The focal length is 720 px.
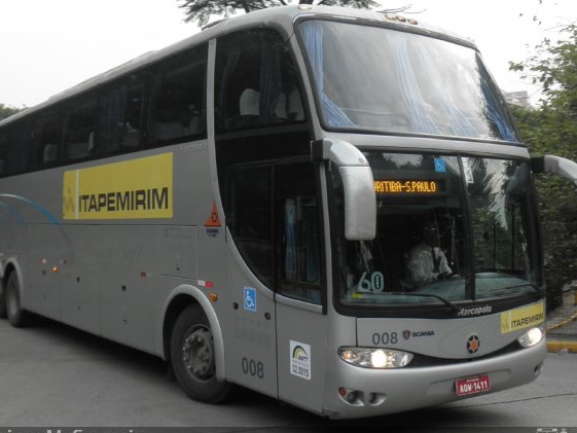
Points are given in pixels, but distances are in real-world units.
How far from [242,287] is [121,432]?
1.62 m

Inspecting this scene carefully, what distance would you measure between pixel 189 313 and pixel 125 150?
91.6 inches

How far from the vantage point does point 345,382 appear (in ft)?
17.5

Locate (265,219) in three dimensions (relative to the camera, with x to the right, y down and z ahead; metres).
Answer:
(-0.19, 0.03, 6.14)

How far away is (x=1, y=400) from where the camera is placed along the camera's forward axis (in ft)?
24.0

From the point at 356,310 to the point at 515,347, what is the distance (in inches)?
67.2

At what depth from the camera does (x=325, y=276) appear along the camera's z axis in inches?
214

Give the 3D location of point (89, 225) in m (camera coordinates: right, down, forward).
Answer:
(-2.65, 0.12, 9.60)

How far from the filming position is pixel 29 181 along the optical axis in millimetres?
11805

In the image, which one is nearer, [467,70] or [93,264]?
[467,70]

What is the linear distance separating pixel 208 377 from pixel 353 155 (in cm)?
313

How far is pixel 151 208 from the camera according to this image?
802 cm

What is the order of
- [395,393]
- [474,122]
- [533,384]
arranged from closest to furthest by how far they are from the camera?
[395,393] → [474,122] → [533,384]

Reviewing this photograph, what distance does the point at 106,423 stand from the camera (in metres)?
6.54

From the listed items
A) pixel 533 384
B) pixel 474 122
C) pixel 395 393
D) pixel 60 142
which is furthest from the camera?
pixel 60 142

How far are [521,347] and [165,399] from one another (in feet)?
11.7

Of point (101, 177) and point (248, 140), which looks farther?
point (101, 177)

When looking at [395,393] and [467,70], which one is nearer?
[395,393]

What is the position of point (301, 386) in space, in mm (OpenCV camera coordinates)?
(106, 1344, 5725)

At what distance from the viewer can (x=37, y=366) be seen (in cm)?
908

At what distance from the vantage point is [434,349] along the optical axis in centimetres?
555

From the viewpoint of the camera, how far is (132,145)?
27.6 ft

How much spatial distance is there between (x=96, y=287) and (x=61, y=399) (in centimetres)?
223
